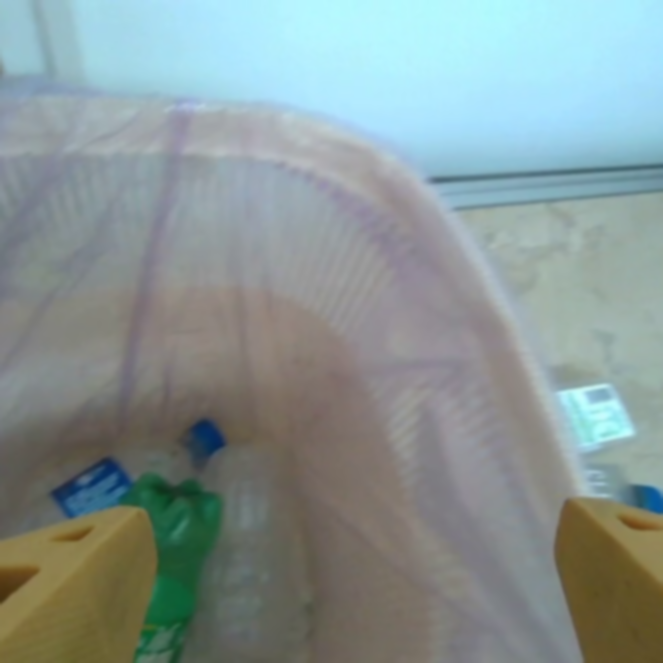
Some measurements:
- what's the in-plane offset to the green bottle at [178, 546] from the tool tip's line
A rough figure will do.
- 10 cm to the left / 17 cm down
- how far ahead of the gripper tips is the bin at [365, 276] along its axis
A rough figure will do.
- 14 cm
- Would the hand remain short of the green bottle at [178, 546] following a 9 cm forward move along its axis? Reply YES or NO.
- YES
